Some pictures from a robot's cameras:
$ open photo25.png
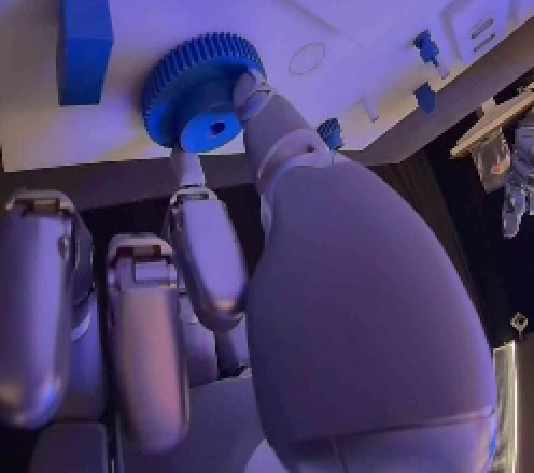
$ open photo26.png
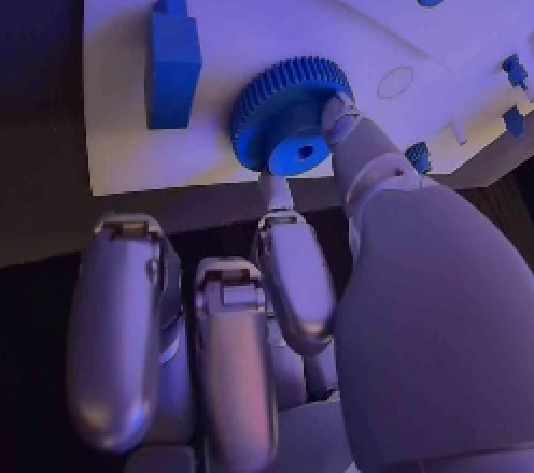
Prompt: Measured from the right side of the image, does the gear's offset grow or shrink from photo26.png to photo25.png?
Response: grow

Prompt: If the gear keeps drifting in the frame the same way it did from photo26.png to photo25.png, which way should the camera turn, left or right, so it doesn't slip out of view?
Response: left

